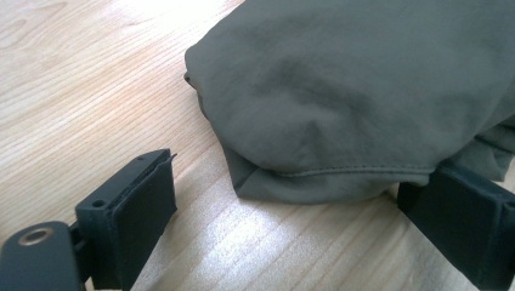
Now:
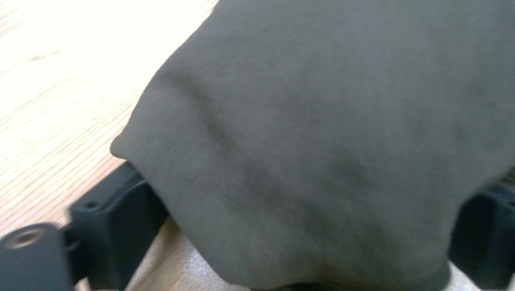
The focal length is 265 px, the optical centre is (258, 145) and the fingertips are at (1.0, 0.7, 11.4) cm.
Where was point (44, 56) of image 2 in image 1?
[137, 23]
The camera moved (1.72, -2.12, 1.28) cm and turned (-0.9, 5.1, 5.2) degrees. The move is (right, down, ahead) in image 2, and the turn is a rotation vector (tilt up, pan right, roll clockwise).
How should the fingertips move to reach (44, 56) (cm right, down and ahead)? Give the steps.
Same point in image 1: (137, 23)
Lens distortion: small
Corrected for the turn = (137, 23) rotated by (0.9, -5.1, -5.2) degrees = (95, 25)
Shift in x = 95 - 44 = 51 px
Pixels from centre = 95 - 258 = -163 px
Depth = (focal length · move right - pixels from centre · move ahead) / shift = (265 · 1.72 - (-163) · 1.28) / 51 = (455.8 - (-208.64)) / 51 = 664.44 / 51 = 13.0 cm
Right of the camera = (x - centre x) · depth / focal length = (44 - 258) · 13.0 / 265 = -10.5 cm
Down from the camera = (y - centre y) · depth / focal length = (56 - 145) · 13.0 / 265 = -4.4 cm
From the fingertips = (right, down, depth) - fingertips = (-10.5, -4.4, 13.0) - (1.0, 0.7, 11.4) = (-11.5, -5.1, 1.6) cm
Is that point where the fingertips would close? no
